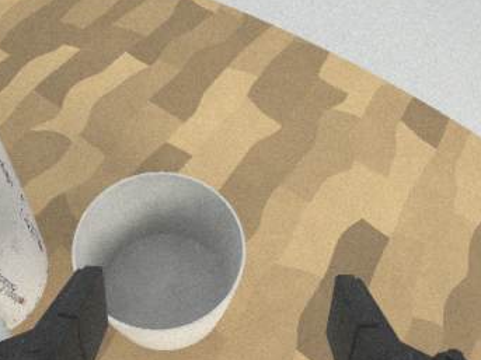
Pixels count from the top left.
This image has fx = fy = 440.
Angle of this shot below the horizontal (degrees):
58
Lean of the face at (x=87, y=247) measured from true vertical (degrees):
2
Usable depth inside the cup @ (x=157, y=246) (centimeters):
5.8
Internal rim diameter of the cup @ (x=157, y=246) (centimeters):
7.0
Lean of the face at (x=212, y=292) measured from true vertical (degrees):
90
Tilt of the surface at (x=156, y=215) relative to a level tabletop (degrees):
87
